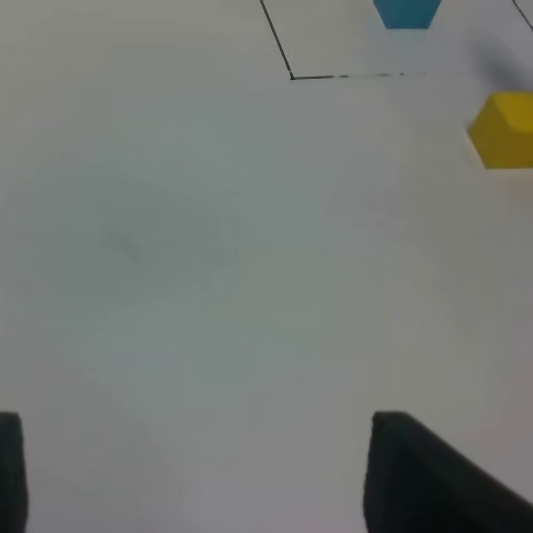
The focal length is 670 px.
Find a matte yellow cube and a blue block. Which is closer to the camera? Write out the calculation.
Matte yellow cube: pixel (502, 128), depth ≈ 46.6 cm
Blue block: pixel (401, 21), depth ≈ 57.6 cm
Depths: 46.6 < 57.6
Closer: matte yellow cube
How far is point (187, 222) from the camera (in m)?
0.432
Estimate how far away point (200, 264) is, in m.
0.414
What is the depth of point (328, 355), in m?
0.387
